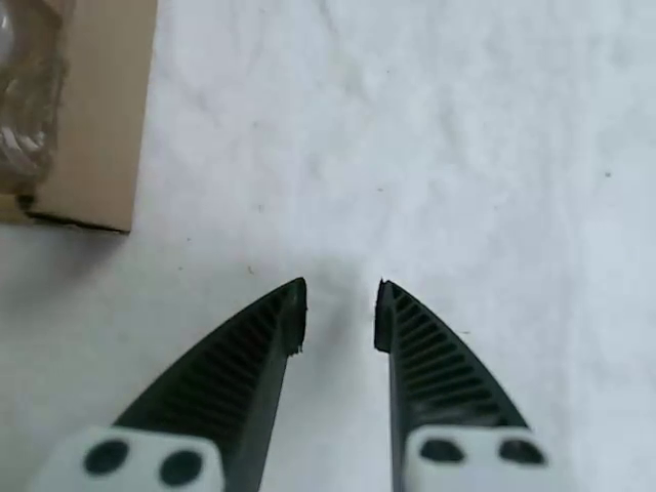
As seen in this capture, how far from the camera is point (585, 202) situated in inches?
8.00

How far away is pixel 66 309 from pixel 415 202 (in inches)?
5.65

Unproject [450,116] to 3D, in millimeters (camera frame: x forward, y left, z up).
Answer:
(199, -49, 56)

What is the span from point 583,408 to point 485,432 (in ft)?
0.480

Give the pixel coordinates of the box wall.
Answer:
(97,124)

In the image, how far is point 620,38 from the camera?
21.1 centimetres

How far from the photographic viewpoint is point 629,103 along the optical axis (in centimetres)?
21.0

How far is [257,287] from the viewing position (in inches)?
7.23

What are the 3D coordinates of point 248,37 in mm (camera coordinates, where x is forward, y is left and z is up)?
(192, 37, 87)

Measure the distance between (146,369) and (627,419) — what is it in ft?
0.654

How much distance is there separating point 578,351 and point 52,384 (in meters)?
0.211

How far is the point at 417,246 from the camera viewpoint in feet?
0.636

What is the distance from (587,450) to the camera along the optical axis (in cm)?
19.4

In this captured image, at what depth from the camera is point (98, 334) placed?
17.7 cm

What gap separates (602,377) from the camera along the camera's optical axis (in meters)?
0.197
